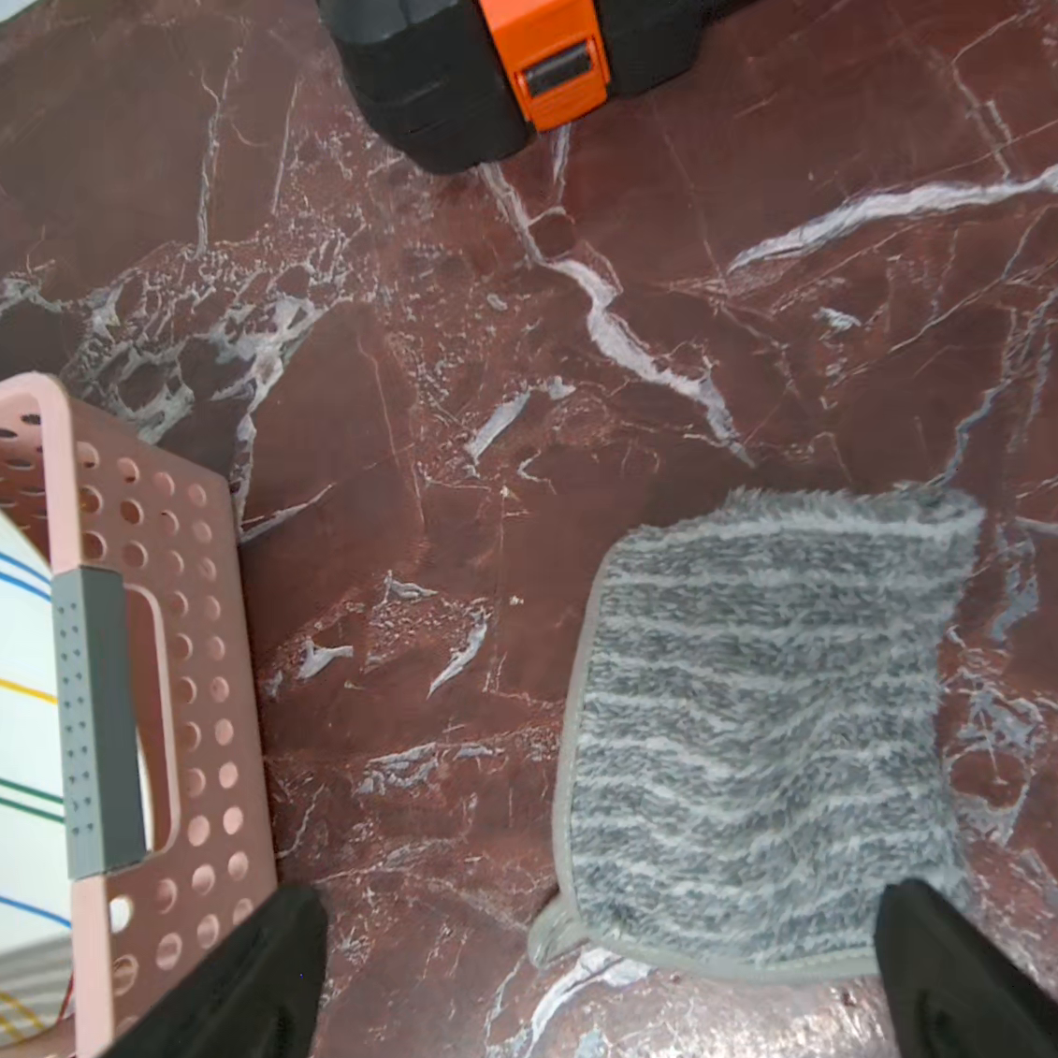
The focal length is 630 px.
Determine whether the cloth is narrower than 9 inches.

Yes.

